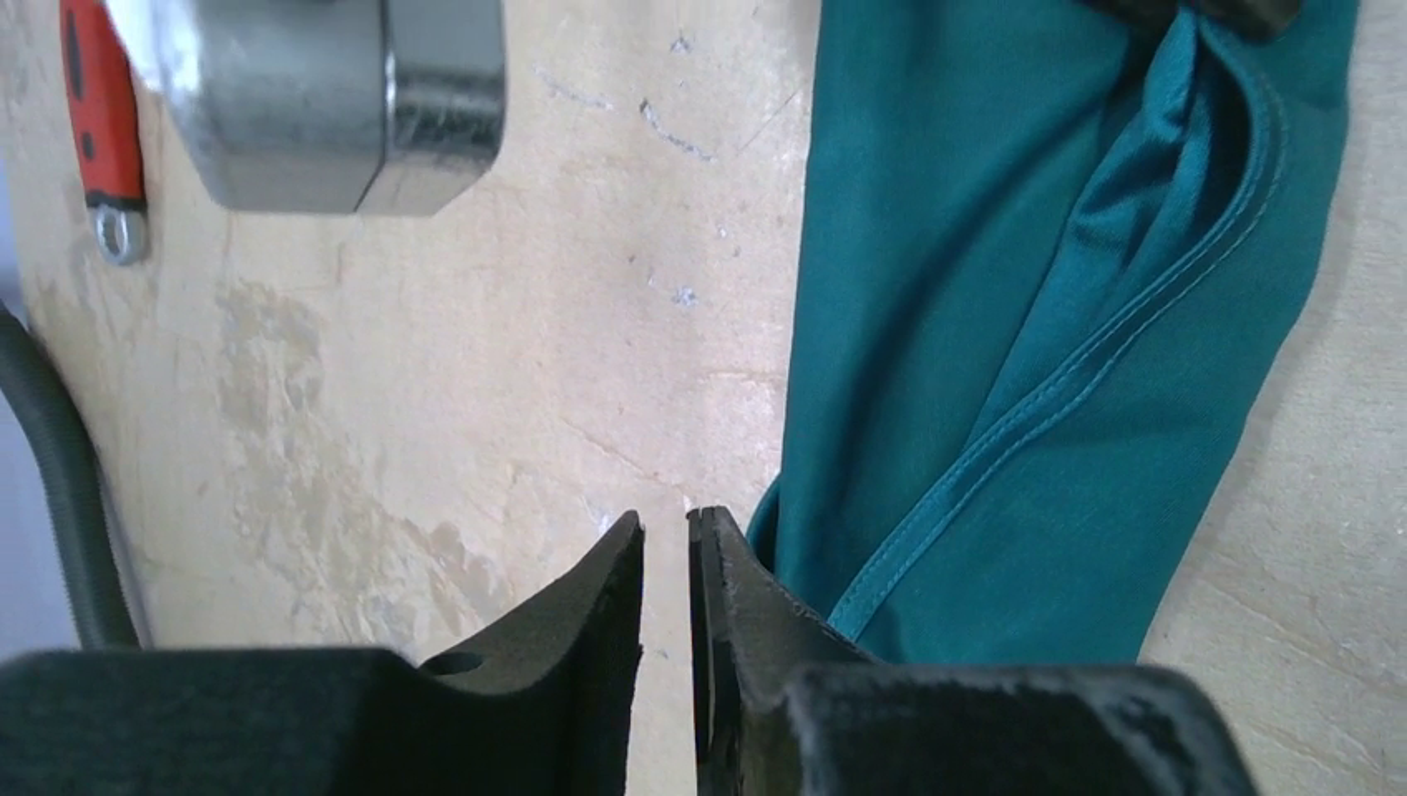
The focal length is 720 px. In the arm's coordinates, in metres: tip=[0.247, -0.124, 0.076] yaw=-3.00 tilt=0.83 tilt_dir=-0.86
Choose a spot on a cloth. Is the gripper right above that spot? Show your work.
Cloth: pixel (1072, 173)
Spot straight below the gripper: (782, 471)
Error right in the image: about 0.064 m
Error up in the image: about 0.075 m
Image right, in the arm's axes = (cos(yaw), sin(yaw)) = (cos(-3.00), sin(-3.00)) = (-0.990, -0.141)
Image up, in the arm's axes = (-sin(yaw), cos(yaw)) = (0.141, -0.990)
Move = error right * image right + error up * image up = 0.064 * (-0.990, -0.141) + 0.075 * (0.141, -0.990) = (-0.053, -0.083) m
Goal = tip + move = (0.247, -0.124) + (-0.053, -0.083) = (0.194, -0.207) m
Length of the move = sqrt((-0.053)^2 + (-0.083)^2) = 0.098 m
Lined up (within 0.02 m)? 0.098 >= 0.02, so no
